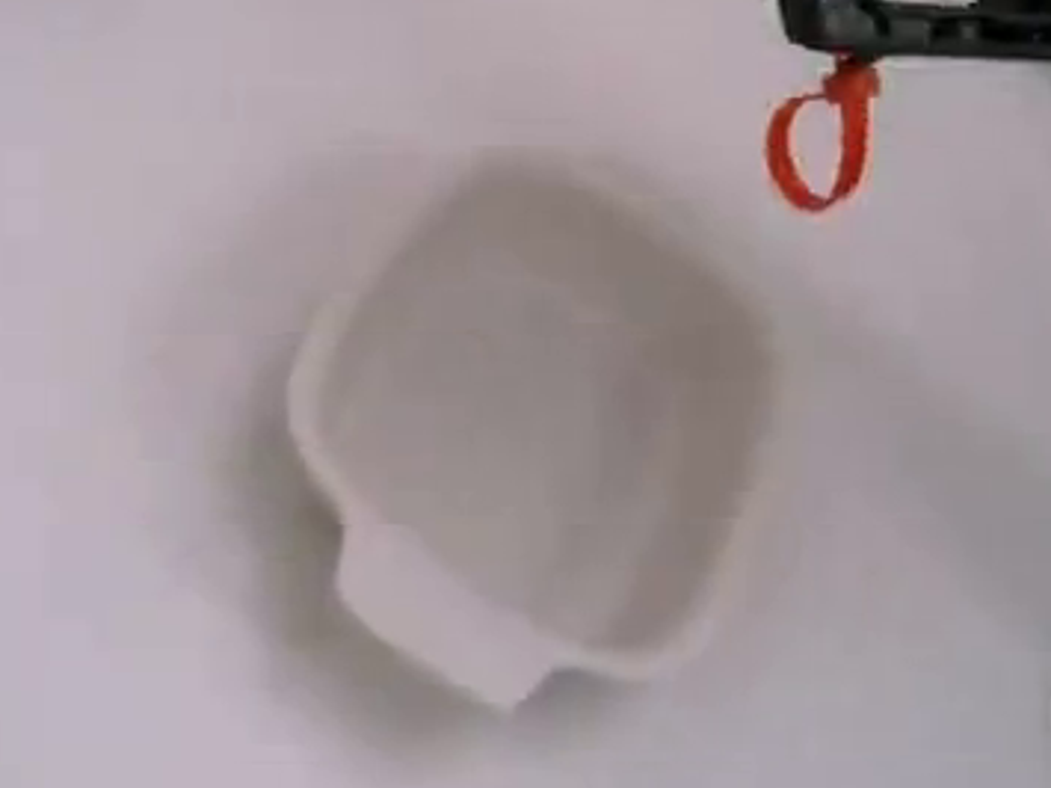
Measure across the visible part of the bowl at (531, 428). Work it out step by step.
True size ≈ 13.9 cm
Edges: (351, 299), (721, 591)
Apparent size = √((721 - 351)² + (591 - 299)²) = 471 px
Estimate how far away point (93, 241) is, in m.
0.370
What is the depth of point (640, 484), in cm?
39.8
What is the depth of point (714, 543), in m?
0.355
